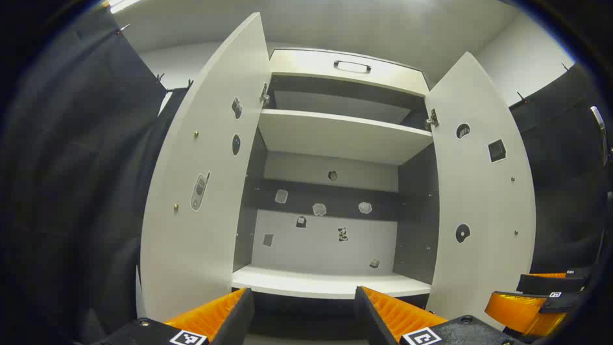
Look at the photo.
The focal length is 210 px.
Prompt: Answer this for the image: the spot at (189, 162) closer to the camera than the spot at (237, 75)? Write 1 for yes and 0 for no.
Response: 1

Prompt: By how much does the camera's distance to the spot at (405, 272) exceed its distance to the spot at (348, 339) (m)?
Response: 0.134 m.

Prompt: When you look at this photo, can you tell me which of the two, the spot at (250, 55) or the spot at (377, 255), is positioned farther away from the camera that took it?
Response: The spot at (377, 255).

